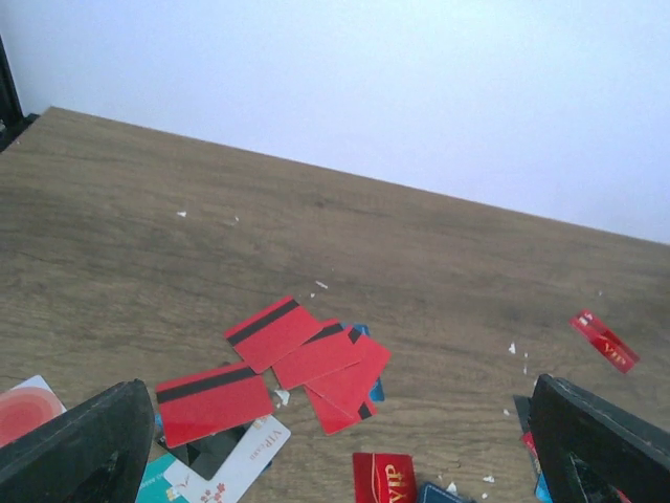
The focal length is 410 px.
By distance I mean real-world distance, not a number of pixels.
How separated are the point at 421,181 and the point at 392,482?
44.9cm

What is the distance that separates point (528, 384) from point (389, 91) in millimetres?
400

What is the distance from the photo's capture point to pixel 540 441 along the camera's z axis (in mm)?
91

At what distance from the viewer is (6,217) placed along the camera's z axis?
1.345ft

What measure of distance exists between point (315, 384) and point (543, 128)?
491 millimetres

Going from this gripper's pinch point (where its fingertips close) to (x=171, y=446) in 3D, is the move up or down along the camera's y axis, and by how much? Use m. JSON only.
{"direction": "down", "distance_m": 0.110}

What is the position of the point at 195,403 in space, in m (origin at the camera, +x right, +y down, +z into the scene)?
(-0.118, 0.121, 0.333)

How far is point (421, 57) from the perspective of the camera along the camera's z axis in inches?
20.45

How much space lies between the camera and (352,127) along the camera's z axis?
585 mm

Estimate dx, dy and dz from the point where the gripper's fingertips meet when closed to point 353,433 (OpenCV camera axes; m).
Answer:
(0.011, 0.119, 0.259)

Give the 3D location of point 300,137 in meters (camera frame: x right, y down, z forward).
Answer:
(-0.056, -0.170, 0.595)

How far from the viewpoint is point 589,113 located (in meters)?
0.579

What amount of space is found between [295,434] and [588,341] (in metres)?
0.401

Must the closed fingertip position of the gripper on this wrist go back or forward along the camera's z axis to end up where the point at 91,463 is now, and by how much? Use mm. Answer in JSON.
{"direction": "back", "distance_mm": 22}

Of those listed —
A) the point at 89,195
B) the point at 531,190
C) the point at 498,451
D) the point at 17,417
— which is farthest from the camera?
the point at 531,190

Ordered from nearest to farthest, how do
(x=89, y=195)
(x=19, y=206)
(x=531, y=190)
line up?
(x=19, y=206) → (x=89, y=195) → (x=531, y=190)

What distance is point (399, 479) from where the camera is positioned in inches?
13.26

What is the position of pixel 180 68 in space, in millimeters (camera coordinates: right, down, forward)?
(-204, -239, 523)

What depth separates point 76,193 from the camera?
0.457m

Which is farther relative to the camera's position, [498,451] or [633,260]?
[633,260]

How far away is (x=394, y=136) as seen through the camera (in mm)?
597

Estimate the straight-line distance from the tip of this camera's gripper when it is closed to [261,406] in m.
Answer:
0.277

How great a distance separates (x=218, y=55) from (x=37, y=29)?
214 millimetres

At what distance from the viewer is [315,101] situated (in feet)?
1.829

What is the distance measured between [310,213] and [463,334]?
244 millimetres

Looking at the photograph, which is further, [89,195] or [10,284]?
[89,195]

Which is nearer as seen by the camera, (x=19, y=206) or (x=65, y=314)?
(x=65, y=314)
